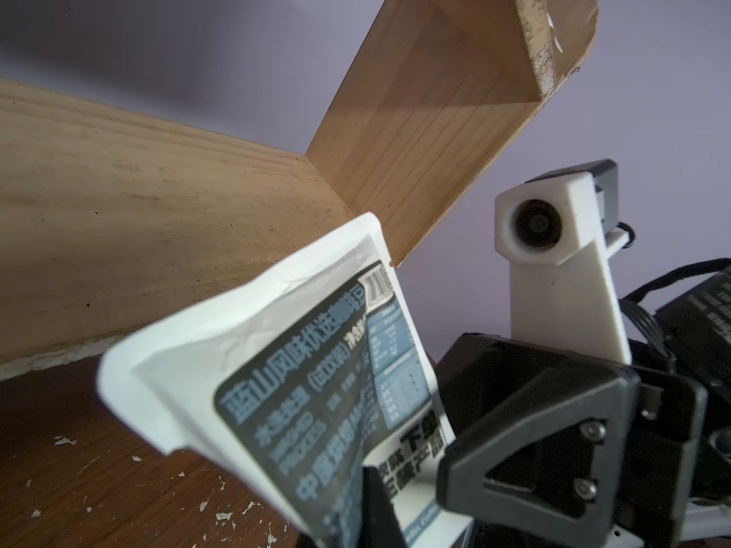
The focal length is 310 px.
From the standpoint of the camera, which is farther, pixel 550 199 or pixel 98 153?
pixel 98 153

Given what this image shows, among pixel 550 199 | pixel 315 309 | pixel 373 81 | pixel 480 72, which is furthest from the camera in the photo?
pixel 373 81

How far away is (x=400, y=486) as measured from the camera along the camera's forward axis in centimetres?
9.9

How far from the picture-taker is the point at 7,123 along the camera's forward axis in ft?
0.566

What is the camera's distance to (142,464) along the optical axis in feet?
0.878

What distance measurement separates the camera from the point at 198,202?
23.1 cm

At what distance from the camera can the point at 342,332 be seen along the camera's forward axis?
0.290 ft

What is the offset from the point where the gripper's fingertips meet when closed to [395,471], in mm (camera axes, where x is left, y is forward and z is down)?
(-16, 7, 4)

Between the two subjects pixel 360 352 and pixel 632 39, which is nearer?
pixel 360 352

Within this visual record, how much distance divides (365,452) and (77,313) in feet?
0.474

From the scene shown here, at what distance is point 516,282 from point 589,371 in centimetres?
5.3

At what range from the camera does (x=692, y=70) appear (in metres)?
0.475

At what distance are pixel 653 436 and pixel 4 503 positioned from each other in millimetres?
400

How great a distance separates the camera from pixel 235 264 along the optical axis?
8.43 inches

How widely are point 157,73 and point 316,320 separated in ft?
1.579

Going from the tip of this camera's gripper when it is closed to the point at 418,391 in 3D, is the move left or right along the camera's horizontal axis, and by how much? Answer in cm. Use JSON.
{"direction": "right", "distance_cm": 2.5}

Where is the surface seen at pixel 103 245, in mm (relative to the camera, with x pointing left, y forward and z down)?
(145, 162, -14)

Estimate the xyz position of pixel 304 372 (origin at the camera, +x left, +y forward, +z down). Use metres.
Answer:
(0.016, 0.077, 0.024)

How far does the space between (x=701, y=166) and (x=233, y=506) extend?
0.740m

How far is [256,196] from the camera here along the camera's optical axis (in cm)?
28.6

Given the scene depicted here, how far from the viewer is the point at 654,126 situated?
501mm

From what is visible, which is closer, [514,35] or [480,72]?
[514,35]

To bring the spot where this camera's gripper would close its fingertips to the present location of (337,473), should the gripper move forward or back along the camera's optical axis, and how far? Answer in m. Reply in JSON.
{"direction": "back", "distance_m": 0.018}

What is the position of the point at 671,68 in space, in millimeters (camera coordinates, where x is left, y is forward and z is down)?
(-425, 483, -268)

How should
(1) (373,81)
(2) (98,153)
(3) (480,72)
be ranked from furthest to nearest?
1. (1) (373,81)
2. (3) (480,72)
3. (2) (98,153)

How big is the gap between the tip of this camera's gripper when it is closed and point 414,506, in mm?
29
